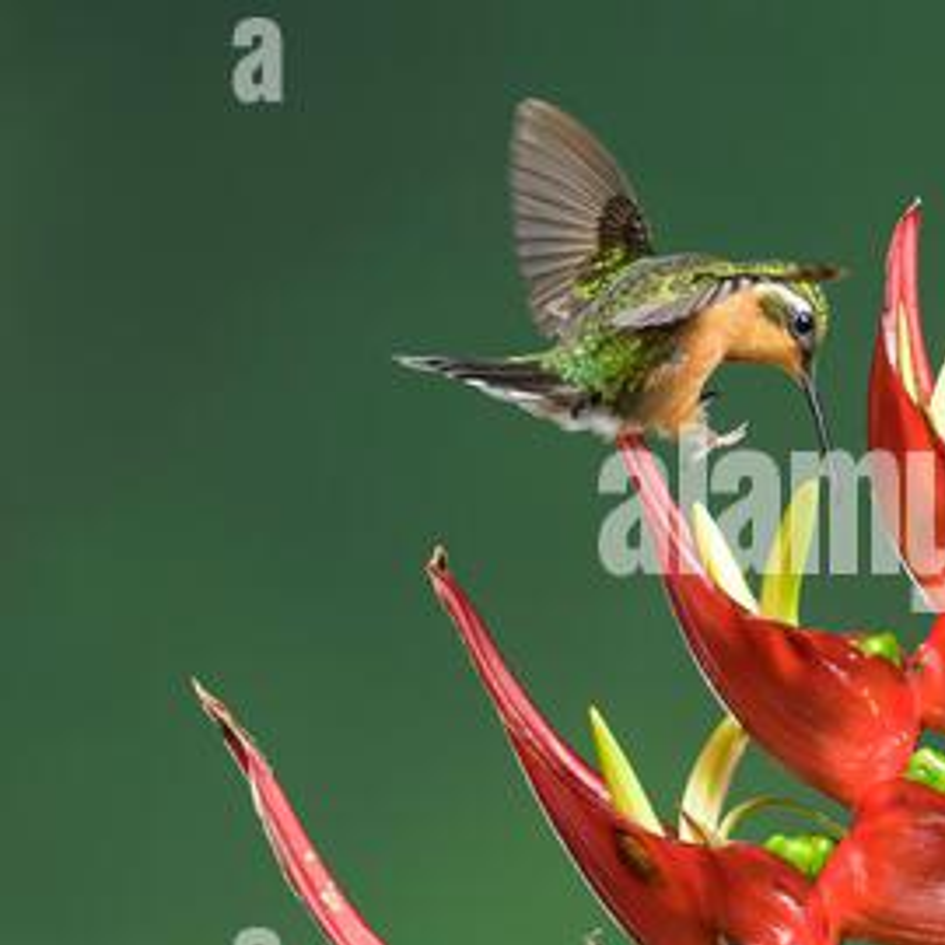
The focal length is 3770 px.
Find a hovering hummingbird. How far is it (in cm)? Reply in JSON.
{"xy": [631, 302], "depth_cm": 61.7}
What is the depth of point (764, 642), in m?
0.467
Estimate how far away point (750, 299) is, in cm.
56.7
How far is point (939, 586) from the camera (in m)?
0.485
